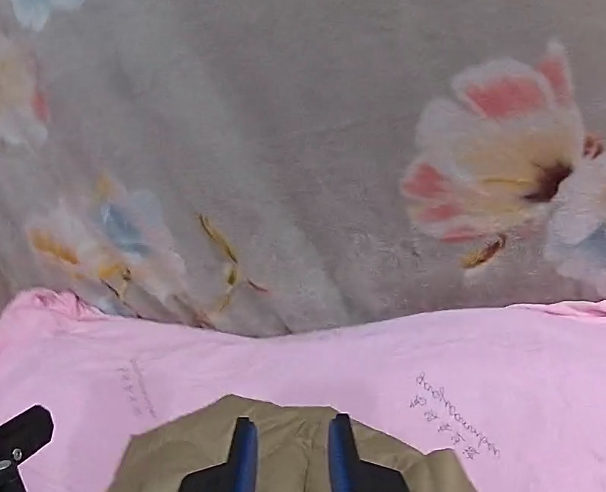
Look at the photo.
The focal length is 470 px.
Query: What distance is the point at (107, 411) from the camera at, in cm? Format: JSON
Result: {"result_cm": 47.3}
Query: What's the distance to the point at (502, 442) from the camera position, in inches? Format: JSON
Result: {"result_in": 13.4}
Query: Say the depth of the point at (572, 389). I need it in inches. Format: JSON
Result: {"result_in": 14.0}
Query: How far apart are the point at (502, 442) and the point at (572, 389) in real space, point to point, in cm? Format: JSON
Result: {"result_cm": 8.5}
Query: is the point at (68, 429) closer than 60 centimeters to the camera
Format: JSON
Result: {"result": true}
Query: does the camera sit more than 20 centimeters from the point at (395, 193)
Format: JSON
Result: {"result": true}
